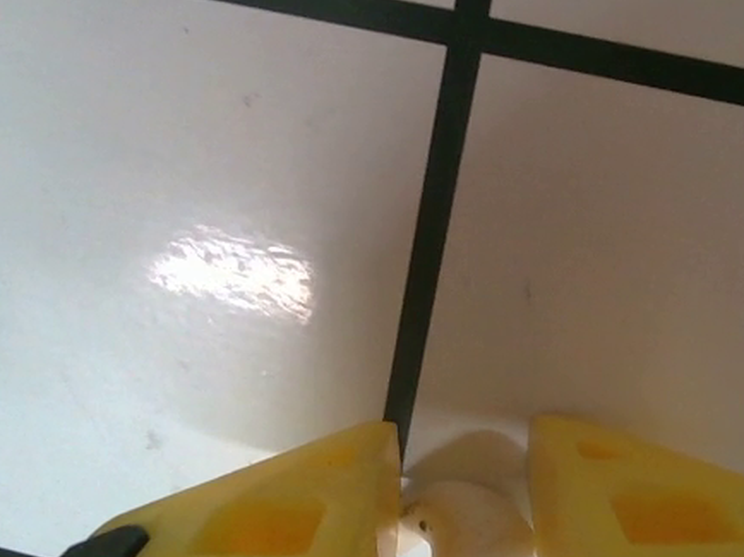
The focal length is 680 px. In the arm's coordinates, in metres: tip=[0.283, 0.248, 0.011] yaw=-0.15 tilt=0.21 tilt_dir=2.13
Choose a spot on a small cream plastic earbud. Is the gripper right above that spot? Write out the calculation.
Small cream plastic earbud: pixel (479, 537)
Spot straight below the gripper: (466, 450)
Offset right in the picture ≈ 0.003 m
Offset up in the picture ≈ -0.008 m
Picture right, in the arm's axes = (cos(yaw), sin(yaw)) = (cos(-0.15), sin(-0.15)) = (0.989, -0.149)
Picture up, in the arm's axes = (-sin(yaw), cos(yaw)) = (0.149, 0.989)
Move = offset right · picture right + offset up · picture up = 0.003 · (0.989, -0.149) + (-0.008) · (0.149, 0.989) = (0.002, -0.008) m
Target = tip + move = (0.283, 0.248) + (0.002, -0.008) = (0.285, 0.240) m
Length of the move = √(0.002² + (-0.008)²) = 0.008 m
Lined up (within 0.02 m)? 0.008 < 0.02, so yes
